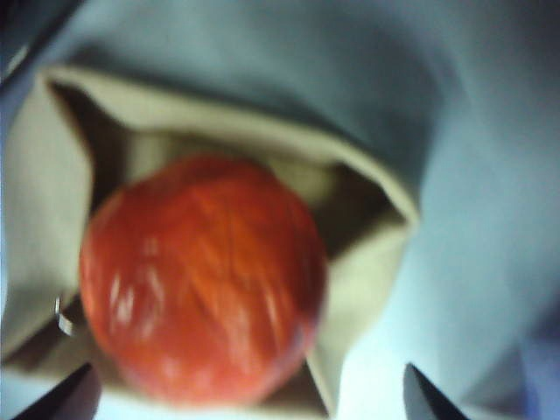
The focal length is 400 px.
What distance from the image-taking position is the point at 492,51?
13.9cm

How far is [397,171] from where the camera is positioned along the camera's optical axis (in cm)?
15.7

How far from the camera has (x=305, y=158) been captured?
15.0 cm

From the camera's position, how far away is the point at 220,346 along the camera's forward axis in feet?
0.35

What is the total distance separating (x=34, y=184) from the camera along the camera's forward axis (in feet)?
0.50

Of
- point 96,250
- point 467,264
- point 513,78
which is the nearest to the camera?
point 96,250

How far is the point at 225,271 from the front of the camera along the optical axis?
0.10m

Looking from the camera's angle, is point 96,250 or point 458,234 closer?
point 96,250

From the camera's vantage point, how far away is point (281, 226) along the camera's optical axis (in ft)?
0.38

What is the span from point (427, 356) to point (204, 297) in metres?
0.14

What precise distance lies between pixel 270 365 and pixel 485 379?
0.466 feet

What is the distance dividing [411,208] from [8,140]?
0.15 meters

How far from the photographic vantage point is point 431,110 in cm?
14.7

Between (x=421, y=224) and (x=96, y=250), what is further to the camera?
(x=421, y=224)

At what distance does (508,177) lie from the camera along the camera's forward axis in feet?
0.52

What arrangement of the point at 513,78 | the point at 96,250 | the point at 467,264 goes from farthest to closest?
the point at 467,264, the point at 513,78, the point at 96,250

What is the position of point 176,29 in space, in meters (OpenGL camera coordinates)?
(-0.038, 0.062, -0.136)

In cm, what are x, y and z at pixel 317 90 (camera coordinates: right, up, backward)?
(1.1, 4.4, -14.4)

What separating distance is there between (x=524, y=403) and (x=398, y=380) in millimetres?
68

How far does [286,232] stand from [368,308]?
8.0 centimetres

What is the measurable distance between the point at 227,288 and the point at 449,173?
101 mm

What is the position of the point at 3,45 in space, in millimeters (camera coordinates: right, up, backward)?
(-92, 54, -129)

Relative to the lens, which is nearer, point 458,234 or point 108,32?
point 108,32
